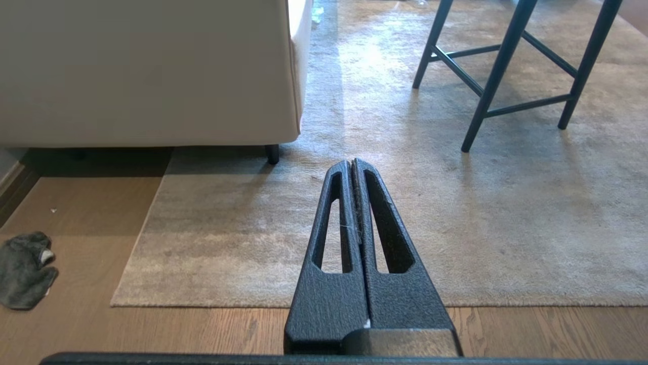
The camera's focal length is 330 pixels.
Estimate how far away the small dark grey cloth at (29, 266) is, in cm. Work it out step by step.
Actual size ~ 19.2 cm
Endpoints: (29, 233), (29, 308)
Size in pixels = 308 - 233 = 75 px
Depth = focal length * actual size / size in pixels = 330 * 19.2 / 75 = 84.5 cm
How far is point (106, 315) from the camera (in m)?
0.75
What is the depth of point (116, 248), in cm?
85.5
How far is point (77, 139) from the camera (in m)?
0.87
